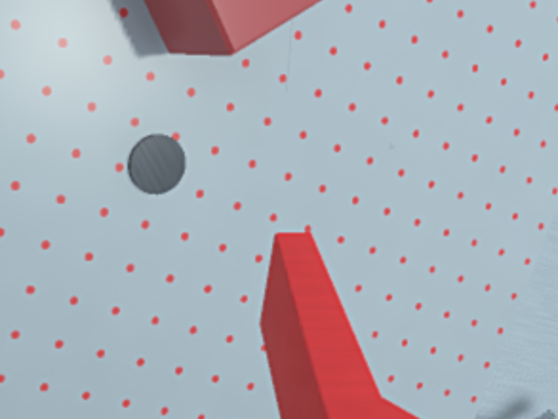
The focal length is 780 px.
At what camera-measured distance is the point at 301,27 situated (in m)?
0.298

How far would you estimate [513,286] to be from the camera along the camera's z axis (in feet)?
1.257

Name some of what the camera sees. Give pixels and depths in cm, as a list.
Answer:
- coin (157,164): 27.6 cm

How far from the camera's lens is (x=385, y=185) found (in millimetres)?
334

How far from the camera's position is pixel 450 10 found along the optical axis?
1.090 feet

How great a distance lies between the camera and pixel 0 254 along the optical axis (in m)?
0.255

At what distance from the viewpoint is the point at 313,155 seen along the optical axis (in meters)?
0.313

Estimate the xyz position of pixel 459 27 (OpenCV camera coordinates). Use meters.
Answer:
(0.071, -0.074, 0.337)

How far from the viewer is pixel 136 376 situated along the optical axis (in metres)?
0.291

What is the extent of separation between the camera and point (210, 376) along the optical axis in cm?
30.9
